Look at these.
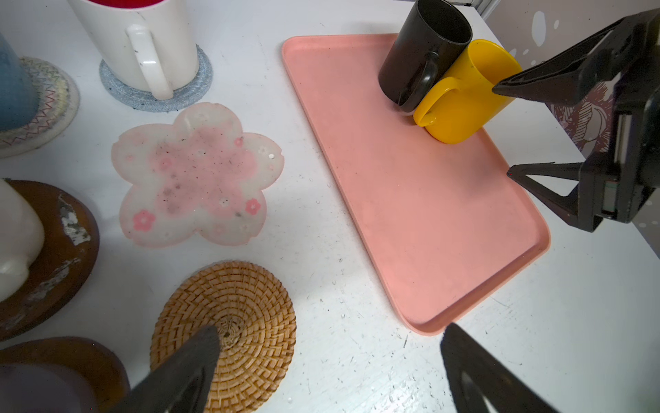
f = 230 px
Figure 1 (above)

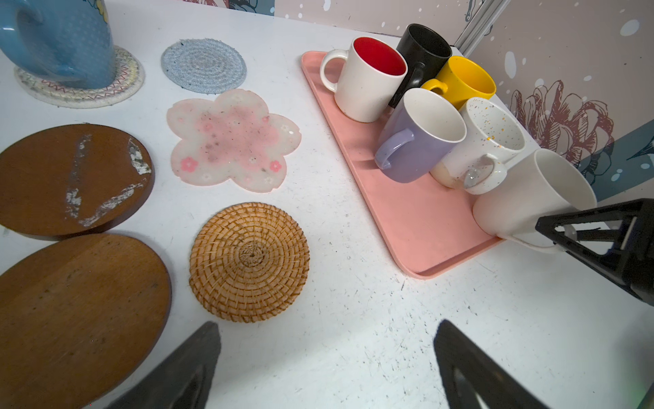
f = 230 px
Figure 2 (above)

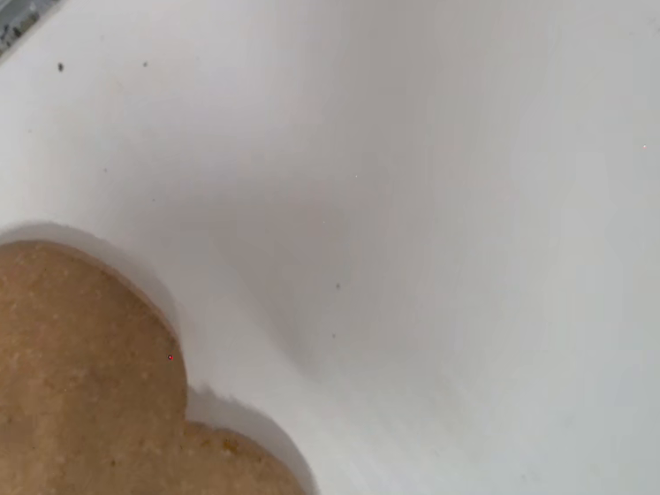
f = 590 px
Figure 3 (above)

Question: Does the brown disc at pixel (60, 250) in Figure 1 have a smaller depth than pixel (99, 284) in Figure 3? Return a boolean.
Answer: False

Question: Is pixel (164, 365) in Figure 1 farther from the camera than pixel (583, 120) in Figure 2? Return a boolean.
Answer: False

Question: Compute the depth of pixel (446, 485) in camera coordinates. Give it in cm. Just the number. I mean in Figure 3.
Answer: 13.4

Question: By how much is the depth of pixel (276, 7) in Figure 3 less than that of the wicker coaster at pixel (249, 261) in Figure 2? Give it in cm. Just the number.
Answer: 10.1

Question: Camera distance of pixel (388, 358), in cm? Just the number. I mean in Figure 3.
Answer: 12.8

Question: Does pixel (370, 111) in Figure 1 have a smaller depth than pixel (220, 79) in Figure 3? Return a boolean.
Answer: False

